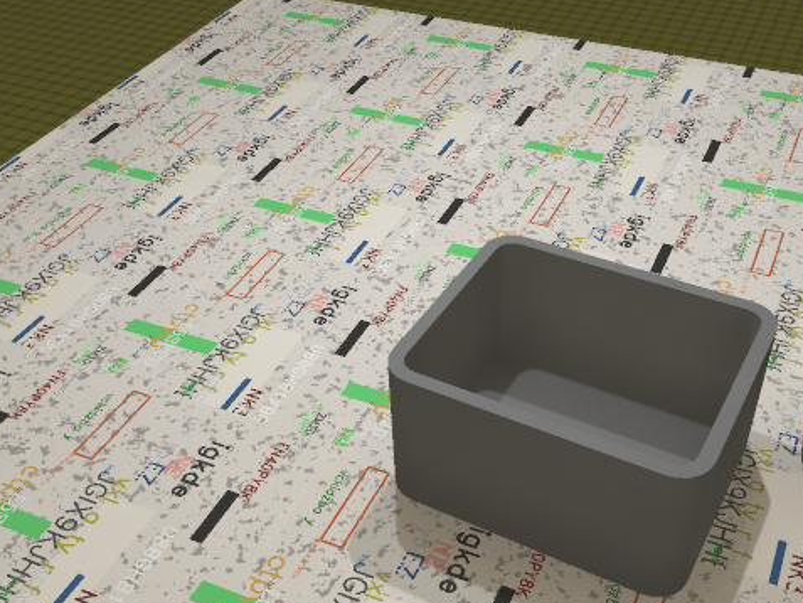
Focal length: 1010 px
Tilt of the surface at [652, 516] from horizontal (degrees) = 90
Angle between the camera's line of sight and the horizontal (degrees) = 38
